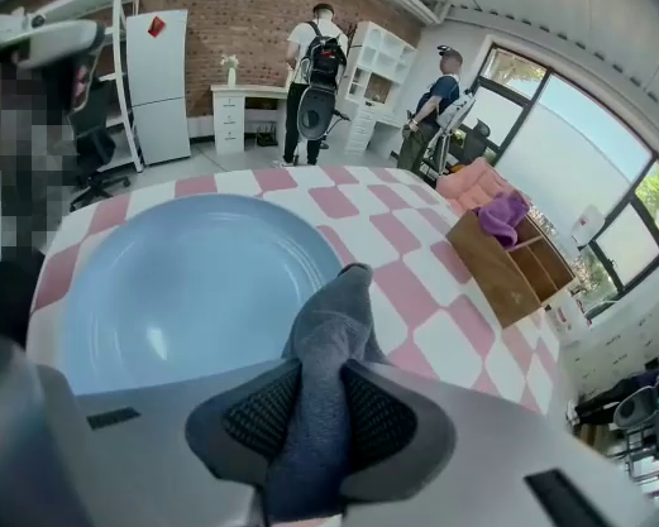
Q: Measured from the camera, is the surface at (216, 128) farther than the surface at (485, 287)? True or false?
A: true
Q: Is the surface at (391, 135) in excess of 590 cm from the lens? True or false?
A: false
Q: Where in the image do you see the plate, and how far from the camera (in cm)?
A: (178, 291), 13.8 cm
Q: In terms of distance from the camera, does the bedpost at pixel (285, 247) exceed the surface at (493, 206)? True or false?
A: No bedpost in view, so I can't say.
